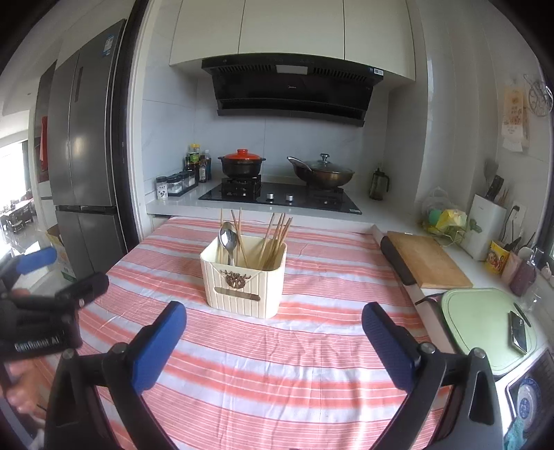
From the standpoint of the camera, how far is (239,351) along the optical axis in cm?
34.1

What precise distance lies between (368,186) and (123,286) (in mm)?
1378

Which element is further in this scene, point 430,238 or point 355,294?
point 430,238

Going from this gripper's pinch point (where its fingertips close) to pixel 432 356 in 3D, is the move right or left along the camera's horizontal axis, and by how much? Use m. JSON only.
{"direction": "right", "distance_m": 0.065}

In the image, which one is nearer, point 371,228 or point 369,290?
point 369,290

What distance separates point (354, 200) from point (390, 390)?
96.2 cm

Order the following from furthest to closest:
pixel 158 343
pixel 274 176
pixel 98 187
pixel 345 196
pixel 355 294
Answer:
pixel 274 176 > pixel 345 196 > pixel 98 187 > pixel 355 294 > pixel 158 343

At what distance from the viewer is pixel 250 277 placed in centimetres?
37.1

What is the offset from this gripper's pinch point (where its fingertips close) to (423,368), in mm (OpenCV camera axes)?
(59, 15, -73)

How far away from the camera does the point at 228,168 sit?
1.005 m

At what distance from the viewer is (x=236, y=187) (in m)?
1.031

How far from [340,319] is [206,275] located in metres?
0.292

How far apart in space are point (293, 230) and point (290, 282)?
32.1cm

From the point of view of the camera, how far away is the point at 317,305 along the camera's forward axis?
1.493ft

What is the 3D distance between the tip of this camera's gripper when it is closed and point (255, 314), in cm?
31.0

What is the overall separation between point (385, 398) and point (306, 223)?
66.7 cm

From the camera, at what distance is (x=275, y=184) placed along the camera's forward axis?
48.52 inches

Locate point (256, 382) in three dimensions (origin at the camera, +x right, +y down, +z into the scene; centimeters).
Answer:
(-2.7, 23.1, 28.7)

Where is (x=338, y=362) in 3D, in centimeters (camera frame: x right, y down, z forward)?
(11.7, 22.1, 32.1)

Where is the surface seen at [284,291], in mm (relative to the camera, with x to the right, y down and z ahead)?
(26, 124, 493)

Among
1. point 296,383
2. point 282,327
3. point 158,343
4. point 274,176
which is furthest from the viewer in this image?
point 274,176

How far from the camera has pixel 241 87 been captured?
0.928m

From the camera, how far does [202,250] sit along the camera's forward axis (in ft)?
2.085

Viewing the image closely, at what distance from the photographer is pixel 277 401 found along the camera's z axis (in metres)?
0.256

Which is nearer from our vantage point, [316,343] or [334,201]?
[316,343]

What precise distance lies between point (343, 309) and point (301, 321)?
4.19 inches

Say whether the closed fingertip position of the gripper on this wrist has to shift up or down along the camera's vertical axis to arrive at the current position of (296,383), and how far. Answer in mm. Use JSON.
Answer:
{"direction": "down", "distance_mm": 199}
